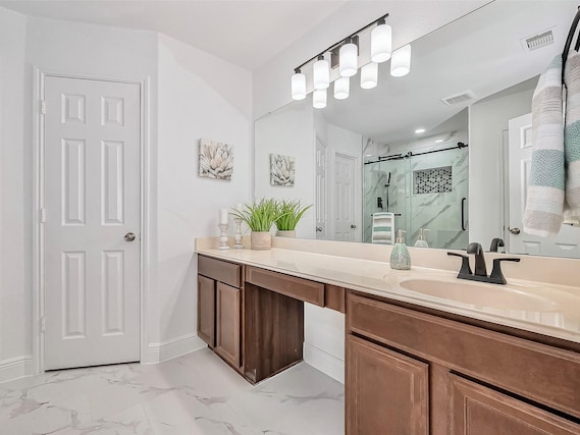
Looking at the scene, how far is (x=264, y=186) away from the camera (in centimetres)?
255

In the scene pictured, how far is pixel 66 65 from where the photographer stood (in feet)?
6.36

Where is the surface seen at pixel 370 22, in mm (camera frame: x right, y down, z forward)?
(469, -1142, 1746)

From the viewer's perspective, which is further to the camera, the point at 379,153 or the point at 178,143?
the point at 178,143

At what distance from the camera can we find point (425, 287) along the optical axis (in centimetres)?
127

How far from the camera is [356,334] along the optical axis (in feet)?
3.86

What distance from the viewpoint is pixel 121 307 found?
6.81 feet

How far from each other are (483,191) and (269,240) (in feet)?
4.87

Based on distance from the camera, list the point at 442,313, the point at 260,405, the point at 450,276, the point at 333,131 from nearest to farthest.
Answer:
the point at 442,313, the point at 450,276, the point at 260,405, the point at 333,131

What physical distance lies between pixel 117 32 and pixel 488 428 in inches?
113

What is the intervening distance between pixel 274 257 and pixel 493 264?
1165mm

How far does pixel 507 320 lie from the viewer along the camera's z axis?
772mm

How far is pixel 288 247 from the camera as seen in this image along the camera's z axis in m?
2.33

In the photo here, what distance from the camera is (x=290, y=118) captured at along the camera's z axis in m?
2.34

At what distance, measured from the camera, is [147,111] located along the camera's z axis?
6.91 feet

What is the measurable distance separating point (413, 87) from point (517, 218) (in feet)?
2.81

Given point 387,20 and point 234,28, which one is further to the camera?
point 234,28

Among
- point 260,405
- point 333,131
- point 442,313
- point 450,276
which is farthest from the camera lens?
point 333,131

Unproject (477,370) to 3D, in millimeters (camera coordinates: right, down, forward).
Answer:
(518, 424, 838)

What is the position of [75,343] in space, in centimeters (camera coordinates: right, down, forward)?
(-148, 88, 197)

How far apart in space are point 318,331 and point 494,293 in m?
1.23

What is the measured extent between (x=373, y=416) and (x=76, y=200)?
7.12 ft

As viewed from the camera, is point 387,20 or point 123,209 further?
point 123,209
